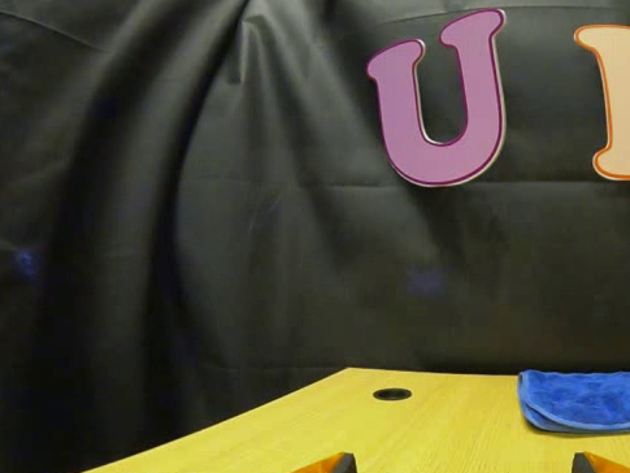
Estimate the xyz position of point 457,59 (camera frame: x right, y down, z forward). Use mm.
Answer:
(202, -333, 593)

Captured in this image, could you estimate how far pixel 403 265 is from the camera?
0.648m

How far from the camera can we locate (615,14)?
0.472 meters

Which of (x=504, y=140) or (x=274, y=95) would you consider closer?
(x=504, y=140)

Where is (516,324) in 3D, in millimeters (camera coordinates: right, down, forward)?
(293, 147, 547)

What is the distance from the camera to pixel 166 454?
31.9 cm

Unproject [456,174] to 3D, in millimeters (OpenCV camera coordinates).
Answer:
(206, -108, 591)

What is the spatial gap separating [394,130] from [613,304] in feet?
1.531

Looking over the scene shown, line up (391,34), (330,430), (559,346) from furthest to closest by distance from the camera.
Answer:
(391,34) > (559,346) > (330,430)

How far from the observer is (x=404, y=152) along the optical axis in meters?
0.648

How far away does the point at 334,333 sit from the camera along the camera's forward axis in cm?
69.3

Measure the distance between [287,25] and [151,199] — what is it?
19.03 inches

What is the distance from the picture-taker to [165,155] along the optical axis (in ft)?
2.464

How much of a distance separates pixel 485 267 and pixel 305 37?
2.114 ft

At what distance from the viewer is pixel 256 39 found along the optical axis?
2.621 feet

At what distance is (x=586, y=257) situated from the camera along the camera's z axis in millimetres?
490

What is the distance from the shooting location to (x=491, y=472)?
25.2 cm

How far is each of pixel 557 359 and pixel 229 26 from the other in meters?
0.976

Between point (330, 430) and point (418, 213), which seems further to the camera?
point (418, 213)

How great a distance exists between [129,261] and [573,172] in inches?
29.13

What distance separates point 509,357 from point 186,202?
64.1cm

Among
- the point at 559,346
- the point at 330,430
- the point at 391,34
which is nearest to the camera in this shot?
the point at 330,430

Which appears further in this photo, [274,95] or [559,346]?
[274,95]
